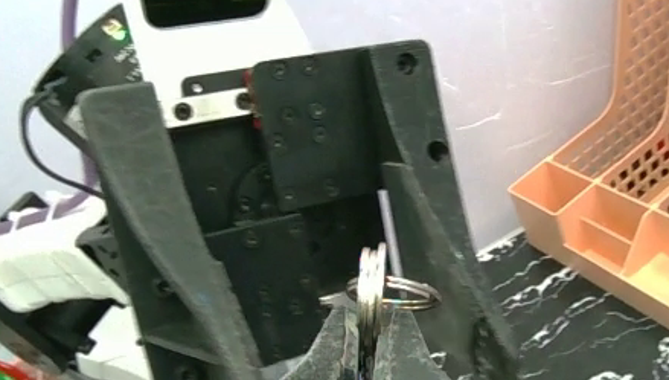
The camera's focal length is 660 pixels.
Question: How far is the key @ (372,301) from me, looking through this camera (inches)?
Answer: About 5.3 inches from the camera.

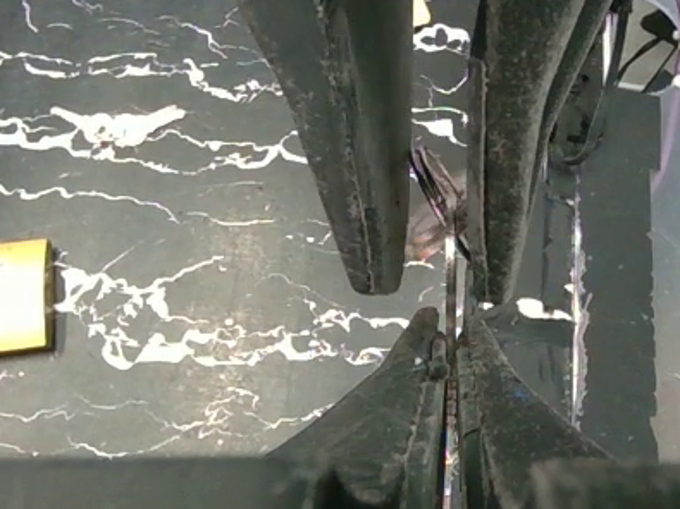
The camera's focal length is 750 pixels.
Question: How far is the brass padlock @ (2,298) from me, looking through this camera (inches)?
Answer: About 18.5 inches from the camera.

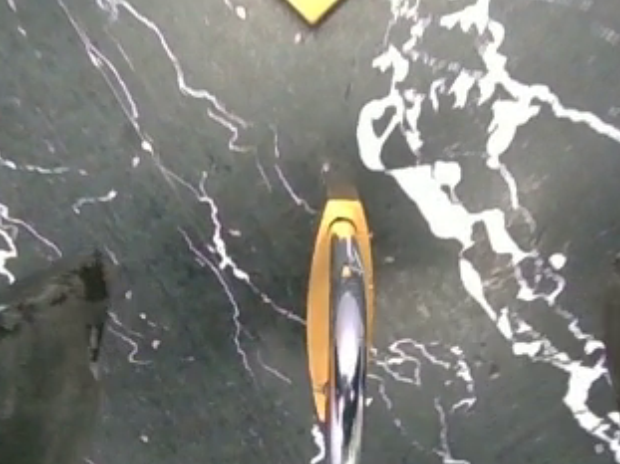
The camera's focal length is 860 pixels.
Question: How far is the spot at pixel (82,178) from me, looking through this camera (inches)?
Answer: About 10.1 inches from the camera.

